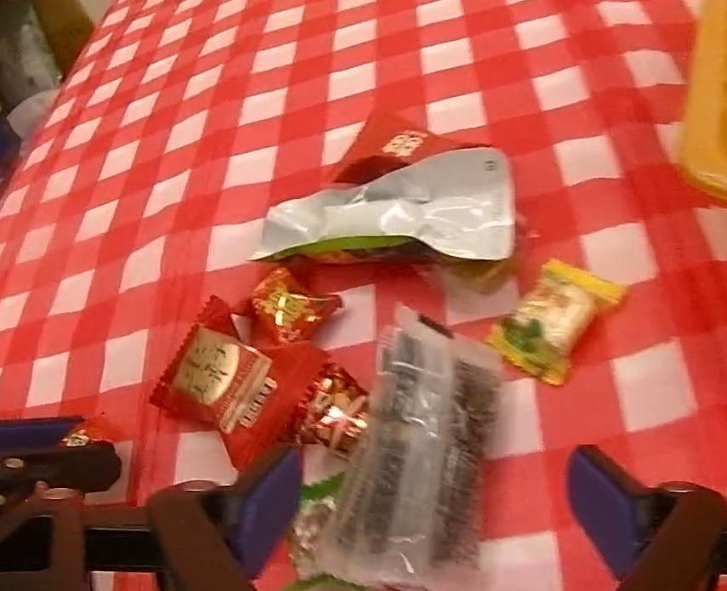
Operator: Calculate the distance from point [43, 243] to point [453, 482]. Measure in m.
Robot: 0.321 meters
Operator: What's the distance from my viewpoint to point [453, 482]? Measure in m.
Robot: 0.180 meters
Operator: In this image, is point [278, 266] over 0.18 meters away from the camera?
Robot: yes
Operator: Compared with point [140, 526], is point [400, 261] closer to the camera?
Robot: no
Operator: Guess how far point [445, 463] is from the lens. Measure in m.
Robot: 0.180 meters
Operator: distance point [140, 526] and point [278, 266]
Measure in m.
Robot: 0.189 meters
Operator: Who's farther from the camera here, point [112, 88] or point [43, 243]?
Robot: point [112, 88]
